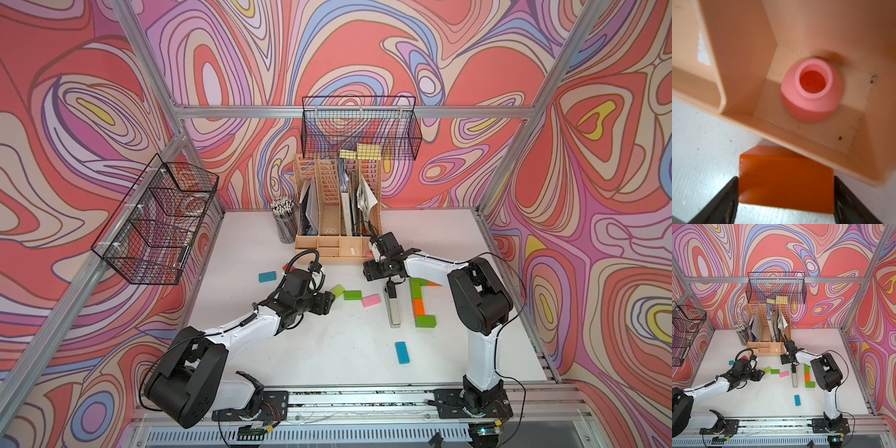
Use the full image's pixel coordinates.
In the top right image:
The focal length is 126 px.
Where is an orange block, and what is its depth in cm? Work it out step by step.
Pixel: (785, 186)
Edges: (739, 172), (834, 184)
Apparent size = √((834 - 739)² + (184 - 172)²) = 96 px
Physical size ≈ 5.8 cm
Distance = focal length · physical size / apparent size = 126 · 5.8 / 96 = 7.6 cm
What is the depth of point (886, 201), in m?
0.098
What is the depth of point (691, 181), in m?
0.120
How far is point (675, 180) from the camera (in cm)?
12.2
